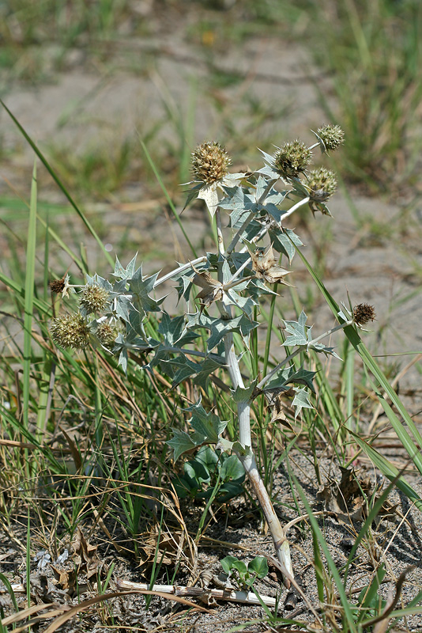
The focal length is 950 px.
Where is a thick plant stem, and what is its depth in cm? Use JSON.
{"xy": [247, 437], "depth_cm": 78.9}
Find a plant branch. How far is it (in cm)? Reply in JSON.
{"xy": [300, 350], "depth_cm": 77.1}
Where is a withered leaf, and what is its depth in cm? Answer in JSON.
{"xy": [352, 498], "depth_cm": 88.0}
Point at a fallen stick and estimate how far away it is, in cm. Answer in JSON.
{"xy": [201, 593], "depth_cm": 78.9}
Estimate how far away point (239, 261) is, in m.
0.768
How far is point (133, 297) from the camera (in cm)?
76.1
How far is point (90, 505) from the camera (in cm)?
89.4
